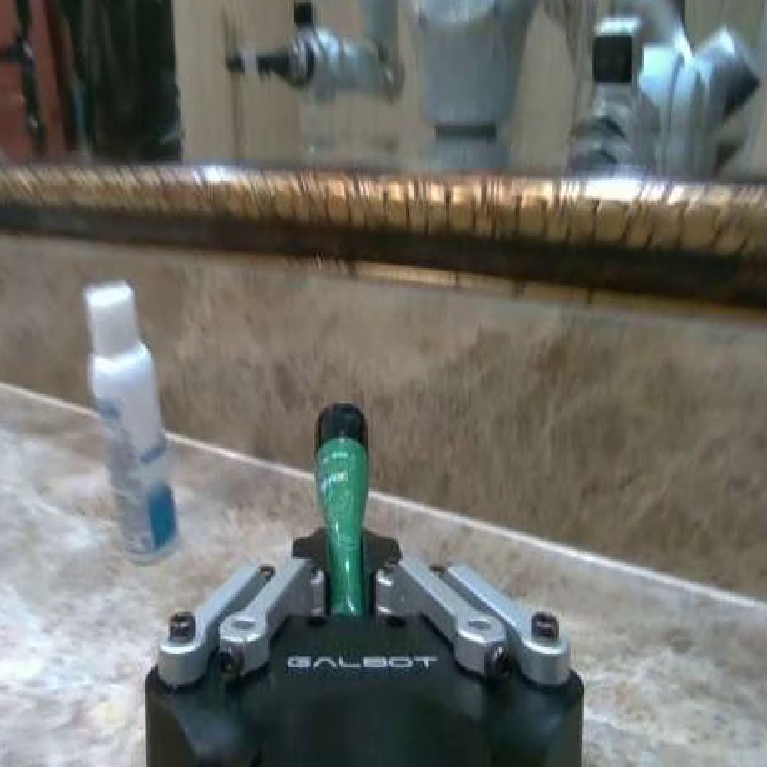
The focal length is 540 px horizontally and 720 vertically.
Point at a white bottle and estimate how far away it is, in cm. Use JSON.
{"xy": [123, 388], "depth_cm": 33.0}
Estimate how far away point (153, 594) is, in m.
0.35
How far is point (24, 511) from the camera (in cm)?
42.0
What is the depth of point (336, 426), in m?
0.24
